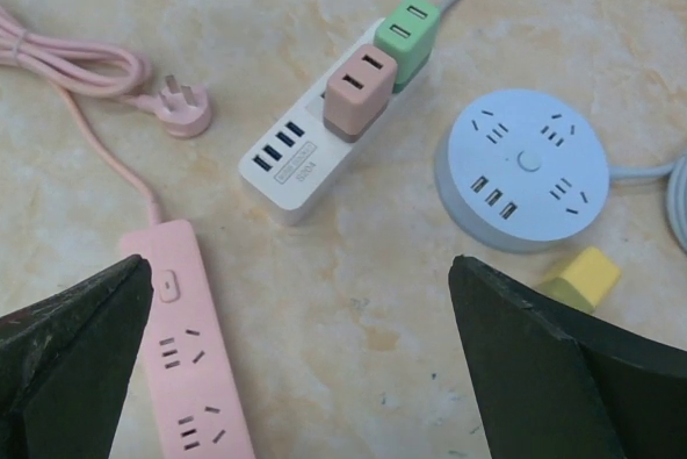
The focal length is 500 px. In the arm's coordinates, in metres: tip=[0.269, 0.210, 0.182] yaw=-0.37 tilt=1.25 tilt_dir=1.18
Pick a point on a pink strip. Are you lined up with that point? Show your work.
Pink strip: at (186, 381)
Spot straight below the gripper: (286, 333)
Offset right in the picture ≈ -0.053 m
Offset up in the picture ≈ -0.029 m
Picture right, in the arm's axes = (cos(yaw), sin(yaw)) = (cos(-0.37), sin(-0.37)) = (0.932, -0.362)
Picture up, in the arm's axes = (-sin(yaw), cos(yaw)) = (0.362, 0.932)
Move = offset right × picture right + offset up × picture up = -0.053 × (0.932, -0.362) + (-0.029) × (0.362, 0.932) = (-0.060, -0.008) m
Goal = tip + move = (0.269, 0.210) + (-0.060, -0.008) = (0.209, 0.202) m
Length of the move = √((-0.060)² + (-0.008)²) = 0.061 m
Lined up (within 0.02 m)? 0.061 ≥ 0.02, so no
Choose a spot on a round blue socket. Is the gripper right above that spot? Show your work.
Round blue socket: at (521, 164)
Spot straight below the gripper: (286, 333)
Offset right in the picture ≈ 0.148 m
Offset up in the picture ≈ 0.103 m
Picture right, in the arm's axes = (cos(yaw), sin(yaw)) = (cos(-0.37), sin(-0.37)) = (0.932, -0.362)
Picture up, in the arm's axes = (-sin(yaw), cos(yaw)) = (0.362, 0.932)
Move = offset right × picture right + offset up × picture up = 0.148 × (0.932, -0.362) + 0.103 × (0.362, 0.932) = (0.175, 0.042) m
Goal = tip + move = (0.269, 0.210) + (0.175, 0.042) = (0.444, 0.252) m
Length of the move = √(0.175² + 0.042²) = 0.180 m
Lined up (within 0.02 m)? 0.180 ≥ 0.02, so no
